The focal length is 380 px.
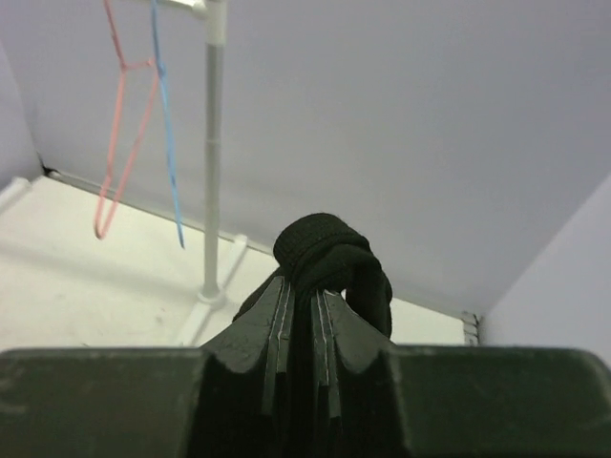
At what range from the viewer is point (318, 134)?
726 millimetres

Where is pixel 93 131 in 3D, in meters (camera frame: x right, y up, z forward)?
(-0.496, 0.228, 0.878)

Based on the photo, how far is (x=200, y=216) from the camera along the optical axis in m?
0.95

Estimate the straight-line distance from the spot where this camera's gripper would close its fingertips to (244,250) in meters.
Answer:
0.76

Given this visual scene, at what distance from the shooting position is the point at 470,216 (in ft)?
2.46

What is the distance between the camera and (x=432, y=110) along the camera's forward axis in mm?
641

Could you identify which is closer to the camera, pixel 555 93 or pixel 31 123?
pixel 555 93

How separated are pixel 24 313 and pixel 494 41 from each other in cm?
91.3

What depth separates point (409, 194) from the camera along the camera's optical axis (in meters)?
0.75

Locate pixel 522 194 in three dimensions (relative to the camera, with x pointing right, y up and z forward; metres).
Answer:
(0.407, 0.062, 0.692)

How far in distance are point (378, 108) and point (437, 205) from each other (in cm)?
23.4

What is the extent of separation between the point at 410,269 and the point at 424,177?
0.24 metres

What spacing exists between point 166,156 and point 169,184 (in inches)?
3.15

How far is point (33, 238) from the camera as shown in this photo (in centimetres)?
80.3

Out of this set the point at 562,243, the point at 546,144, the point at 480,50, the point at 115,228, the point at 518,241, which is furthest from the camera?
the point at 115,228

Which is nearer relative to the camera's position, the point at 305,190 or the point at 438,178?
the point at 438,178

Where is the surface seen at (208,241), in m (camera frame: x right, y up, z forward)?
(-0.166, -0.025, 0.658)

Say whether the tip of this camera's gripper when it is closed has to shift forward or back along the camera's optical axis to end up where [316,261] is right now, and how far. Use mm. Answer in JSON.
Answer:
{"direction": "back", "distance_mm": 22}

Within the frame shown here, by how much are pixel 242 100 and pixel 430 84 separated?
34.6cm

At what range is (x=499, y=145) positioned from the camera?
649 millimetres

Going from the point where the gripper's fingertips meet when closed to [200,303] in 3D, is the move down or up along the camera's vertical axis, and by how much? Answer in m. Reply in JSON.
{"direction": "down", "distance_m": 0.132}

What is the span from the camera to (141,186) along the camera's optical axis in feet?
3.10

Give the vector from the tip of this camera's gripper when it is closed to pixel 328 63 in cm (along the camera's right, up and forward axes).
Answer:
(4.6, 29.9, 48.9)

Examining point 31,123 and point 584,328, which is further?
point 31,123

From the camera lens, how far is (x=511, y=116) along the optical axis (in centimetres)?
61.6

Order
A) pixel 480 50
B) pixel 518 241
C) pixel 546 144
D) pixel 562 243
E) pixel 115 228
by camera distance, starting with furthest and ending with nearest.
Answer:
pixel 115 228, pixel 518 241, pixel 562 243, pixel 546 144, pixel 480 50
